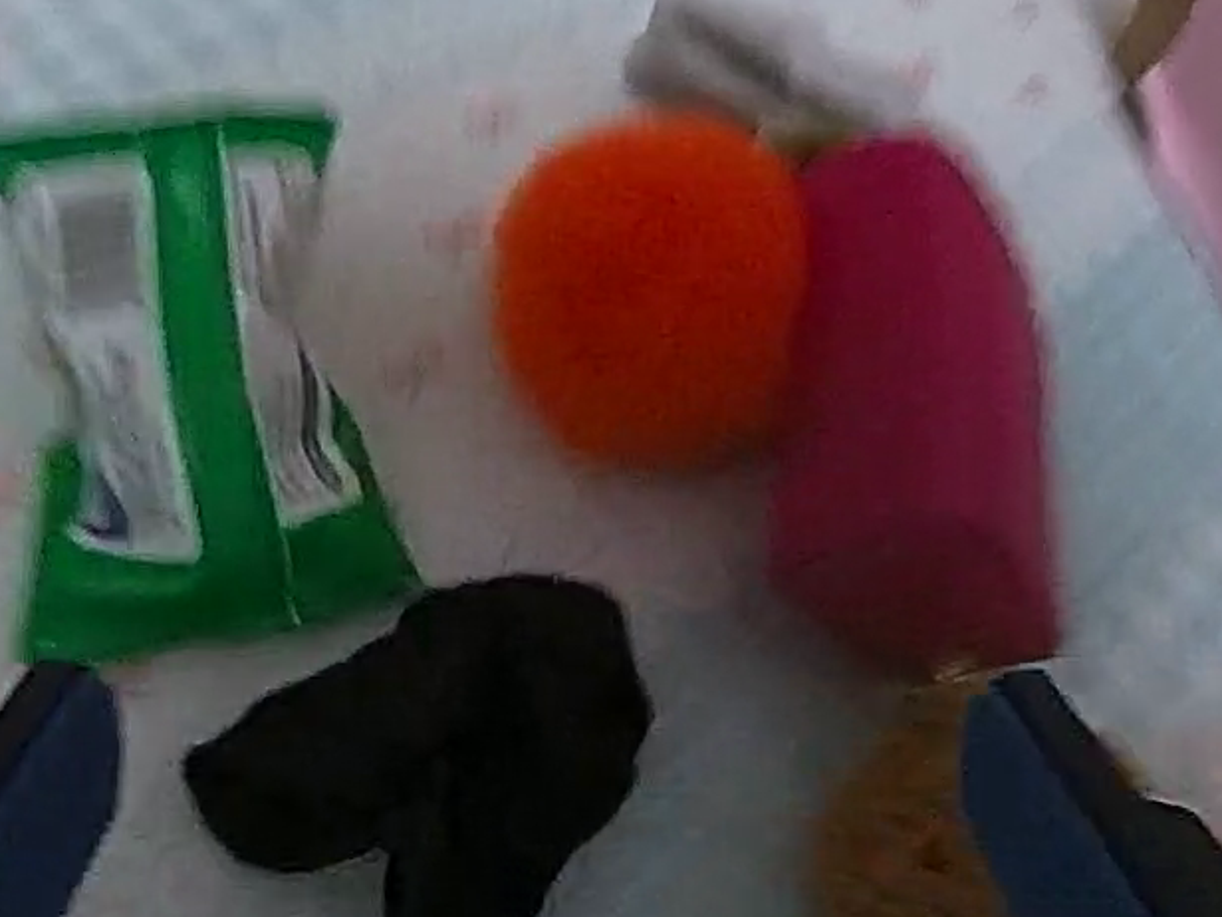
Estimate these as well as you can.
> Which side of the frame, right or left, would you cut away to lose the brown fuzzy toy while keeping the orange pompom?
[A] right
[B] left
[A]
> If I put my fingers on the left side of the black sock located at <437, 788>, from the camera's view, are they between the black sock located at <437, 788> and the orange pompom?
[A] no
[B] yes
[A]
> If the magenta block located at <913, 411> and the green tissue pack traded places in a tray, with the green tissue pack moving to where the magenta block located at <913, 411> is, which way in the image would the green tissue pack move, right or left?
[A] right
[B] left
[A]
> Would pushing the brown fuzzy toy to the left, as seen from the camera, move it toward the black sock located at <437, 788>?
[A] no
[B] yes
[B]
